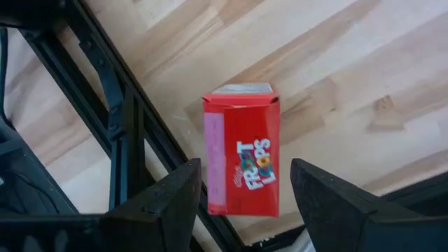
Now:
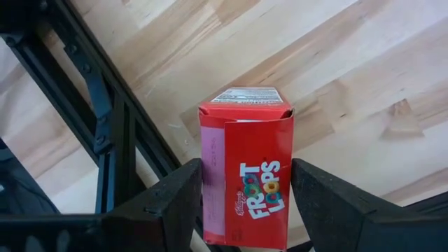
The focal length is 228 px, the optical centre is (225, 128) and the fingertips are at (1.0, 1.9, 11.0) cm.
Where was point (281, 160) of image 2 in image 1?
[271, 138]
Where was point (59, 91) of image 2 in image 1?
[73, 84]
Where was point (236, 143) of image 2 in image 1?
[233, 125]
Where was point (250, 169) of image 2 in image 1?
[245, 147]
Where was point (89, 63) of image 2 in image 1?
[103, 58]
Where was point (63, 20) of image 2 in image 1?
[79, 18]
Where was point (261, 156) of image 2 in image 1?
[254, 135]
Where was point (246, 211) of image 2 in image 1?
[244, 182]
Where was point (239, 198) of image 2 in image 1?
[237, 172]
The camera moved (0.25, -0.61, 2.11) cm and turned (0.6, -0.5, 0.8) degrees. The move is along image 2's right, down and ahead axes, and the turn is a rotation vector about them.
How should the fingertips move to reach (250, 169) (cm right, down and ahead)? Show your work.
In image 1: (245, 147)
Lens distortion: small
Corrected for the turn = (245, 147) rotated by (-0.6, 0.5, -0.8) degrees = (247, 149)
Shift in y = 149 - 169 = -20 px
Pixels from centre = 149 - 128 = 21 px
Depth = (focal length * move down - pixels from centre * move ahead) / shift = (228 * (-0.61) - 21 * 2.11) / (-20) = (-139.08 - 44.31) / (-20) = -183.39 / (-20) = 9.2 cm
Right of the camera = (x - centre x) * depth / focal length = (250 - 225) * 9.2 / 228 = 1.0 cm
Down from the camera = (y - centre y) * depth / focal length = (169 - 128) * 9.2 / 228 = 1.7 cm
Offset = (right, down, depth) - fingertips = (1.0, 1.7, 9.2) - (1.0, 1.9, 11.0) = (0.0, -0.2, -1.8) cm
Would the fingertips close on that exact spot? yes
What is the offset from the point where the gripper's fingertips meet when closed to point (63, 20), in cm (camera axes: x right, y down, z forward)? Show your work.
In image 1: (79, 18)
Lens distortion: small
Corrected for the turn = (79, 18) rotated by (-0.6, 0.5, -0.8) degrees = (81, 24)
Shift in x = 81 - 63 = 18 px
Pixels from centre = 81 - 225 = -144 px
Depth = (focal length * move right - pixels from centre * move ahead) / shift = (228 * 0.25 - (-144) * 2.11) / 18 = (57 - (-303.84)) / 18 = 360.84 / 18 = 20.0 cm
Right of the camera: about -14.5 cm
Down from the camera: about -9.6 cm
Offset = (right, down, depth) - fingertips = (-14.5, -9.6, 20.0) - (1.0, 1.9, 11.0) = (-15.5, -11.5, 9.0) cm
Would the fingertips close on that exact spot? no
